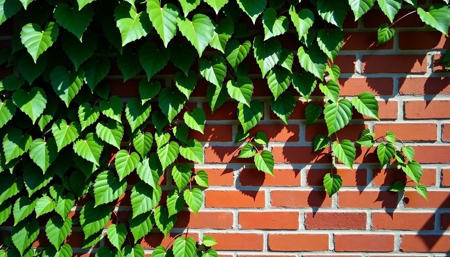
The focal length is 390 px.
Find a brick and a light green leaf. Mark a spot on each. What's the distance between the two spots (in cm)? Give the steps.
Brick: at (394, 64), depth ~ 125.2 cm
Light green leaf: at (39, 37), depth ~ 117.9 cm
Gap in the image plane ~ 111.6 cm
Depth gap = 125.2 - 117.9 = 7.3 cm
Distance = sqrt(gap in the image plane**2 + depth gap**2) = sqrt(111.6**2 + 7.3**2) = 111.8 cm
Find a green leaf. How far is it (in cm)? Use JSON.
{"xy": [197, 30], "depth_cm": 117.3}
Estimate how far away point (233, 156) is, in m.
1.309
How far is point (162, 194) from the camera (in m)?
1.333
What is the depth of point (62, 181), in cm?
130.9
